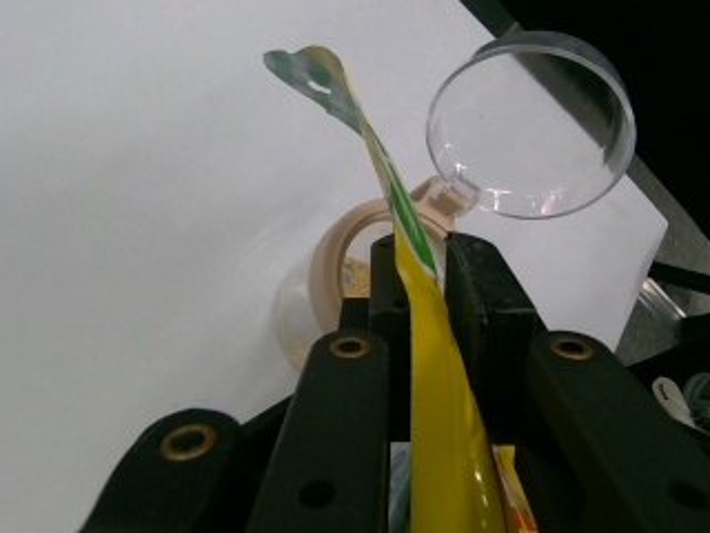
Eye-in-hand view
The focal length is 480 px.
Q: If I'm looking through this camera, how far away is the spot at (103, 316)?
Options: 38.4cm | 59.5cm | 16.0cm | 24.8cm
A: 24.8cm
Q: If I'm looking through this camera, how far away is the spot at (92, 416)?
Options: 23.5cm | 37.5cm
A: 23.5cm
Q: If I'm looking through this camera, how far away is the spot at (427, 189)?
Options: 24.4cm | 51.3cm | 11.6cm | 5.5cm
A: 24.4cm
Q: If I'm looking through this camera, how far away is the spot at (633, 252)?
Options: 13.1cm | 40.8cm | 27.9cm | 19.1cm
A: 40.8cm
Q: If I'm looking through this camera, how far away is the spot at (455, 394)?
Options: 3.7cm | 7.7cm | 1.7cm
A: 7.7cm
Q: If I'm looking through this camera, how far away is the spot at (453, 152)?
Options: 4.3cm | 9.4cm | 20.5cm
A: 20.5cm
